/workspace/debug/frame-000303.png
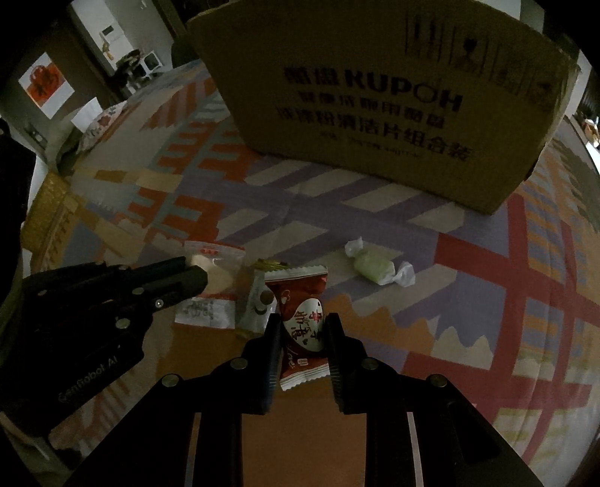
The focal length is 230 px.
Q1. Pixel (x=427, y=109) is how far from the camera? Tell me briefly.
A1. The camera is 3.7 inches from pixel (x=427, y=109).

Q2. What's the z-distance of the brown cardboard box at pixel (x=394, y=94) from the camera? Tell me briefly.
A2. About 3.7 inches from the camera.

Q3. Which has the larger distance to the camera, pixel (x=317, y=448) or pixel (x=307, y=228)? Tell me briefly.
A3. The farther one is pixel (x=307, y=228).

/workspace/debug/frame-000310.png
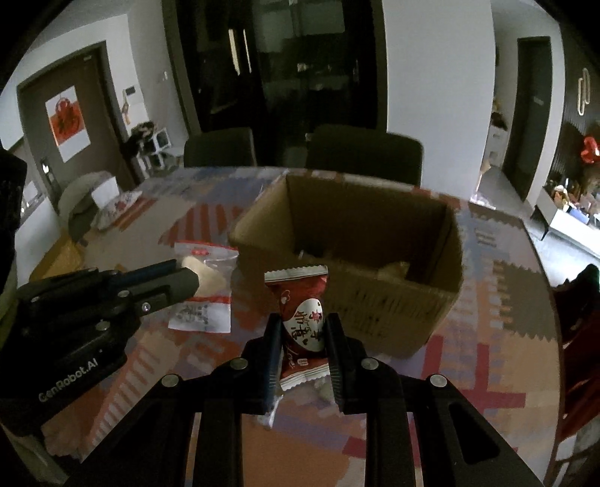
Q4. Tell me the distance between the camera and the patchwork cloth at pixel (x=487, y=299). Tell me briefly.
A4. The patchwork cloth at pixel (x=487, y=299) sits about 11.7 inches away.

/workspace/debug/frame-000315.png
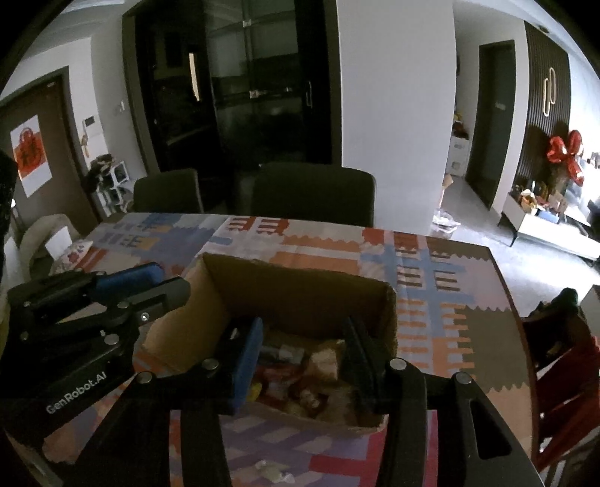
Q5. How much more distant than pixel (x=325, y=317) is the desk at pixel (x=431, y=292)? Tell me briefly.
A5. 4.1 inches.

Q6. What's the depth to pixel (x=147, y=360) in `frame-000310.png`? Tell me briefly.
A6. Estimated at 11.3 inches.

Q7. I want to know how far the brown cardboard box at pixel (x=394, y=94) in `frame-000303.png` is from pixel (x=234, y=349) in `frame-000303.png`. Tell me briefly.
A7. I get 7.5 inches.

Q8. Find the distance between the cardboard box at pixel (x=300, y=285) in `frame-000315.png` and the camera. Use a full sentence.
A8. The camera is 10.2 inches from the cardboard box at pixel (x=300, y=285) in `frame-000315.png`.

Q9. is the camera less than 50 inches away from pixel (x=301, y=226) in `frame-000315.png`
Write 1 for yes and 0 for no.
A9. 1

